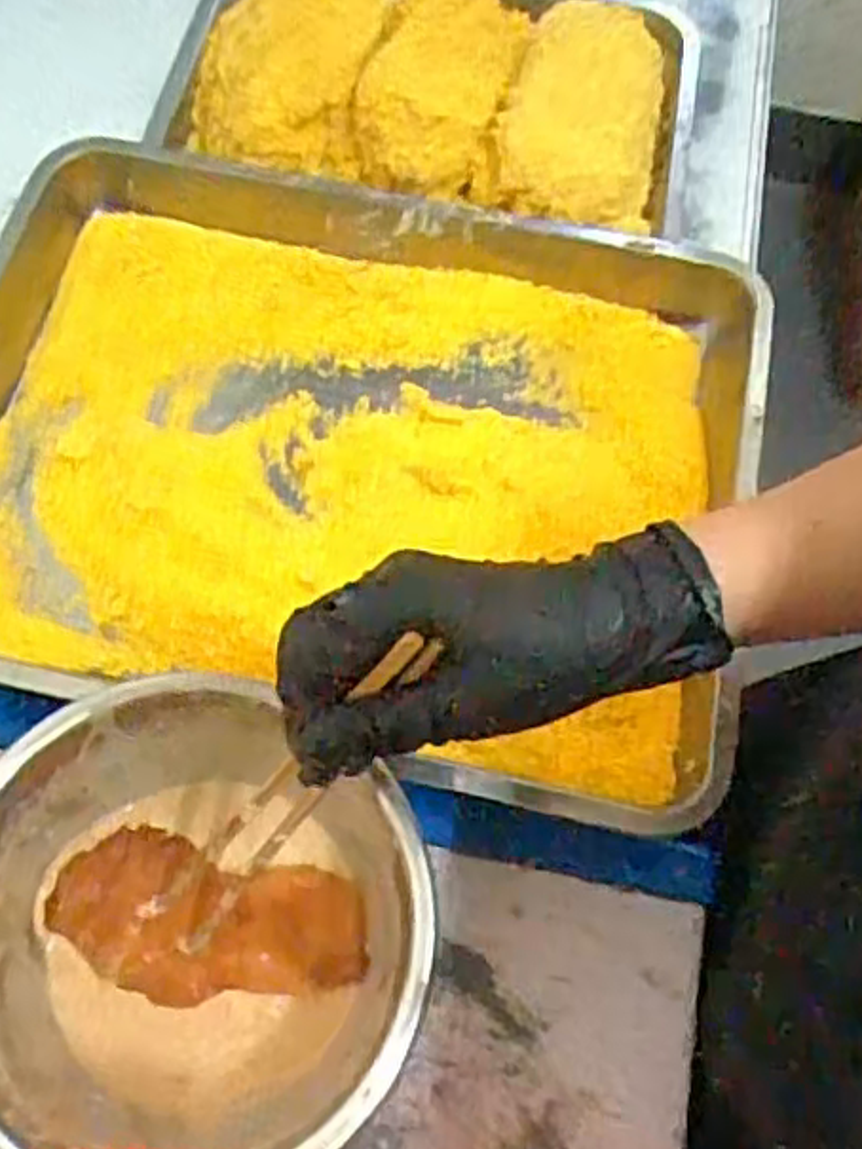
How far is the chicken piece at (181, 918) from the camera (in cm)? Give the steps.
Opposite edges: (49, 891), (368, 967)
Real size ≈ 15.0 cm
Size in the image = sqrt((368 - 49)^2 + (967 - 891)^2) = 328 px
Focal length ≈ 1070 px
Distance from the camera = focal length * real size / size in the image = 1070 * 15.0 / 328 = 48.9 cm
